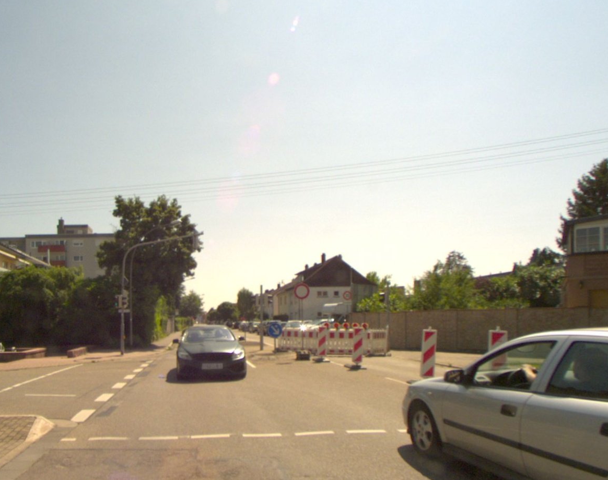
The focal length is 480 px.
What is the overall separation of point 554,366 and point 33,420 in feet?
24.9

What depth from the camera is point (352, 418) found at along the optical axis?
7845 mm

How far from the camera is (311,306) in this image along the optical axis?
6763 cm

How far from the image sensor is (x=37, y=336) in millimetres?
26200

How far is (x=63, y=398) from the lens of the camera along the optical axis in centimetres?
940

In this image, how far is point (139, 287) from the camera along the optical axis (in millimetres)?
27960

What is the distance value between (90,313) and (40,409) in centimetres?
1961

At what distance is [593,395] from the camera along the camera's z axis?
359 centimetres

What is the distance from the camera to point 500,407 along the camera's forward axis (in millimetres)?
4557

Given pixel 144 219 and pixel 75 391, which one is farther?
pixel 144 219

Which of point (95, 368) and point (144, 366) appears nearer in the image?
point (95, 368)

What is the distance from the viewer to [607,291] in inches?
966

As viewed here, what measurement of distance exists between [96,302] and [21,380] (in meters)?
14.7

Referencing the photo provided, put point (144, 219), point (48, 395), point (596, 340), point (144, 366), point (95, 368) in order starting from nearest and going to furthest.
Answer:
point (48, 395) < point (95, 368) < point (144, 366) < point (596, 340) < point (144, 219)

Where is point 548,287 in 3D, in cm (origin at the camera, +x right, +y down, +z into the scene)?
(1886, 432, 4513)

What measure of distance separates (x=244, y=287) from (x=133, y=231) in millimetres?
45025

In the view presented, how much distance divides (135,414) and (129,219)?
25404 mm

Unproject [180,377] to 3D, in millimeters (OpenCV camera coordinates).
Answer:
(-3483, 3823, 12744)

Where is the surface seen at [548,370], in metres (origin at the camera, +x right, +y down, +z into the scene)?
(1.91, 1.10, 4.40)

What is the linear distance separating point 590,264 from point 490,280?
2125 cm

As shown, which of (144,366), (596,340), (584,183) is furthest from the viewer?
(584,183)

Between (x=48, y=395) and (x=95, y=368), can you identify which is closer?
(x=48, y=395)

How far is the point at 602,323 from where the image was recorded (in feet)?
76.0
